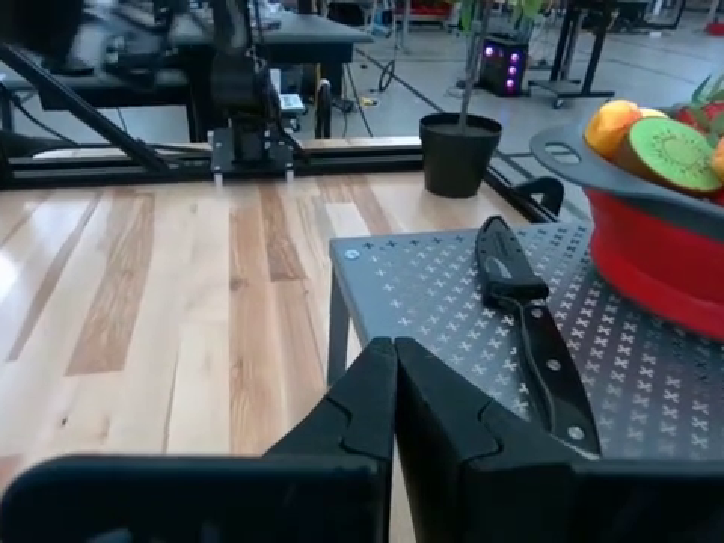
- How much distance separates the camera from the red bowl near x=709, y=264?
- 0.221 m.
- How far away does the spot at x=171, y=128 sit from the point where this was shot?
- 1.143 m.
- How far does the spot at x=457, y=142 lie from the point of view of this shot?
- 0.677 m.
- Calculate the distance from the spot at x=703, y=24 to the red bowl near x=709, y=264.
- 7.157 m.
- What's the camera's distance to the spot at x=239, y=323?
- 0.461 m.
- I wonder if the spot at x=98, y=435 is further away from the camera than the spot at x=581, y=409.
- Yes.
- Which is farther from the spot the photo was taken from, the spot at x=92, y=198 or the spot at x=703, y=24?
- The spot at x=703, y=24.
- What distance is there between the spot at x=171, y=128 and the spot at x=98, y=435?
- 0.955 m.
